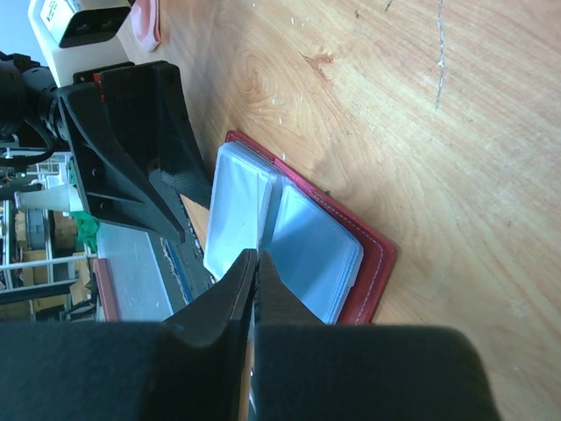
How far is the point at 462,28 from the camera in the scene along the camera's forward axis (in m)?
0.13

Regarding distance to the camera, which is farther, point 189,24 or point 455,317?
point 189,24

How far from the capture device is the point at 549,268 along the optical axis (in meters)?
0.11

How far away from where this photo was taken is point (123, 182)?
0.27 m

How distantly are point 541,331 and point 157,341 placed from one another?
12.2 centimetres

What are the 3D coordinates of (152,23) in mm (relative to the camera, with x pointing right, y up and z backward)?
(-141, 207, -411)

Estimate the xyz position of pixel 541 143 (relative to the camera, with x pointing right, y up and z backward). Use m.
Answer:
(0.076, 0.019, -0.110)

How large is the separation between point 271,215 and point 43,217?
4987 millimetres

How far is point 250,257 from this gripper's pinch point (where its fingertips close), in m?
0.02

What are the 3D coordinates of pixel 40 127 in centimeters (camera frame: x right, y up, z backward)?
(-19.9, 6.9, -30.5)

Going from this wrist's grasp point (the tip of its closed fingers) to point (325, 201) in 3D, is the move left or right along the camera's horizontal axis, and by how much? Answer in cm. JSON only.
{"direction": "right", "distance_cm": 3.2}

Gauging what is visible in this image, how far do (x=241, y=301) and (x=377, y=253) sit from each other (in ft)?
0.29

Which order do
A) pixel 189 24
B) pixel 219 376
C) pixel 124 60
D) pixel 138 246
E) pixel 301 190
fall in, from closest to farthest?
pixel 219 376 < pixel 301 190 < pixel 124 60 < pixel 189 24 < pixel 138 246

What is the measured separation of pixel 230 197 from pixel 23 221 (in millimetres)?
5011

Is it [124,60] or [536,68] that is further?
[124,60]

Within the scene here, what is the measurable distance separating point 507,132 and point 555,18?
0.03 meters

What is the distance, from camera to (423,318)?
0.487 feet

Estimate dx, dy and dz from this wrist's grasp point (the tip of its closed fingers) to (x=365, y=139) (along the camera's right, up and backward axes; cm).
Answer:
(4.7, 5.0, -1.9)

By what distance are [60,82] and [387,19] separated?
0.22 m

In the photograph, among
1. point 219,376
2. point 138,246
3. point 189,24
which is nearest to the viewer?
point 219,376

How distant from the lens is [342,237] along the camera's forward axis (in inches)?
6.97

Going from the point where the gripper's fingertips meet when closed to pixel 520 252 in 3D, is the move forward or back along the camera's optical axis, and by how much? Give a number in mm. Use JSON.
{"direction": "back", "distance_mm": 32}

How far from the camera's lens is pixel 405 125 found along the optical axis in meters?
0.15

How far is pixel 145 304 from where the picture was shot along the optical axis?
1.782 ft

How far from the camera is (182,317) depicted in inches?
3.15

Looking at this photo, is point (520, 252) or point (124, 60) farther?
point (124, 60)

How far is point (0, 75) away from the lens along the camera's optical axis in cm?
27.2
